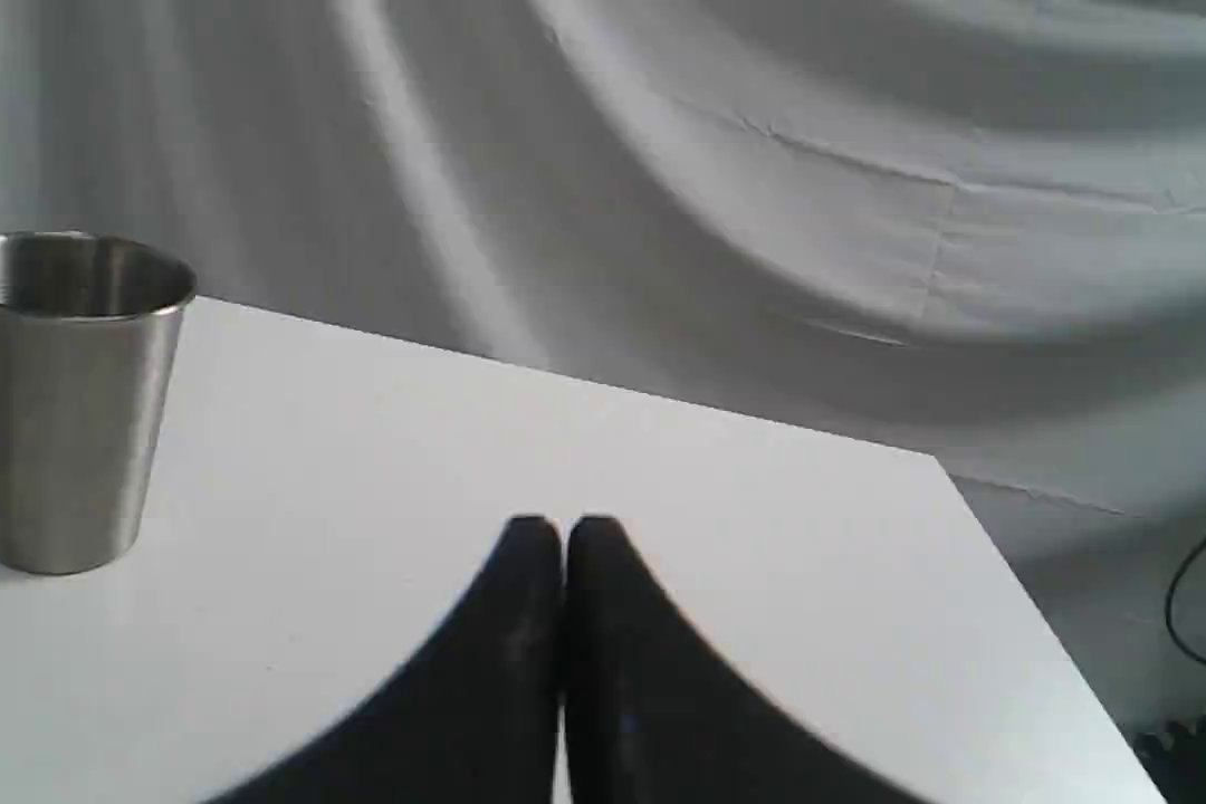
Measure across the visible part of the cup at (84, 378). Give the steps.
Physical size ≈ 14.1 cm
Endpoints: (64, 232), (109, 561)
Size in pixels = √((109 - 64)² + (561 - 232)²) = 332 px
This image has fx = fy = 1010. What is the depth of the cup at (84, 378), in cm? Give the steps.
Depth = focal length × physical size / size in pixels = 1010 × 14.1 / 332 = 42.9 cm
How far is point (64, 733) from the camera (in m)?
0.36
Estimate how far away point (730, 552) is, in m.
0.57
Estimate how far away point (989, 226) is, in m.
1.04
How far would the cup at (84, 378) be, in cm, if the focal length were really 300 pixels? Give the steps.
Depth = focal length × physical size / size in pixels = 300 × 14.1 / 332 = 12.7 cm
